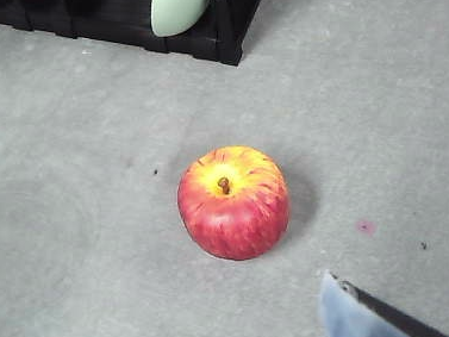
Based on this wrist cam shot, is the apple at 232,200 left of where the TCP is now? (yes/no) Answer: No.
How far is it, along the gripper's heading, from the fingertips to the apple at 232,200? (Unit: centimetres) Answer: Roughly 18.5 centimetres.
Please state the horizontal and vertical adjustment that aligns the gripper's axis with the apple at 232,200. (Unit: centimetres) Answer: Right 5.2 centimetres and down 5.7 centimetres.
